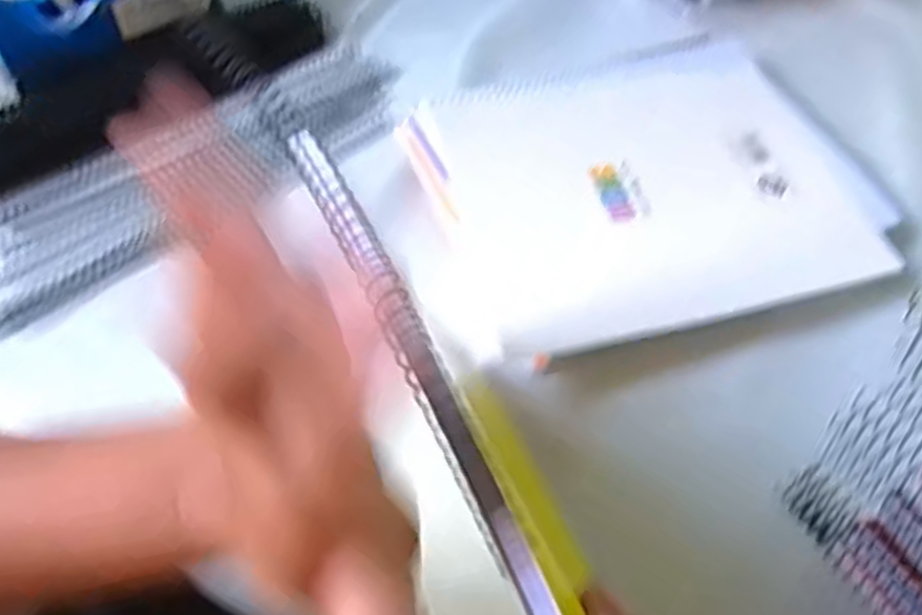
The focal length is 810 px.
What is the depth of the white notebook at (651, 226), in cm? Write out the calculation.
Edges: (453, 320), (902, 216)
True size ≈ 29.3 cm
Apparent size = sqrt((902 - 453)^2 + (320 - 216)^2) = 461 px
Distance = focal length * true size / apparent size = 810 * 29.3 / 461 = 51.5 cm
